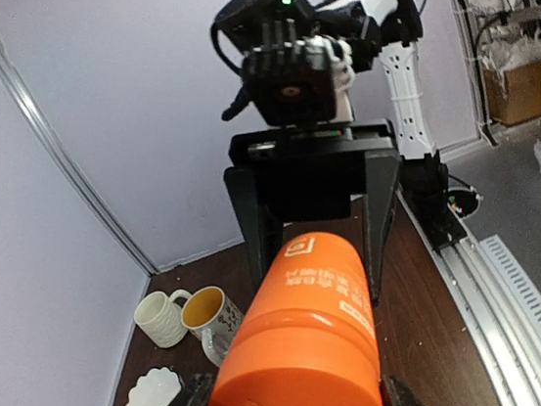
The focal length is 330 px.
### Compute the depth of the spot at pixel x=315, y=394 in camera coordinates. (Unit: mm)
Roughly 72 millimeters

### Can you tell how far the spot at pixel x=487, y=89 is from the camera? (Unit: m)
Roughly 0.709 meters

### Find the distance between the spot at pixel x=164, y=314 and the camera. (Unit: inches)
Roughly 24.2 inches

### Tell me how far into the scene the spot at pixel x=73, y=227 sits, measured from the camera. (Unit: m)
Roughly 0.743 meters

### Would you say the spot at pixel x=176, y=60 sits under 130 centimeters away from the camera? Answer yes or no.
Yes

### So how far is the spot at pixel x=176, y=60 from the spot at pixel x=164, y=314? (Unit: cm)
Roughly 53.9 centimeters

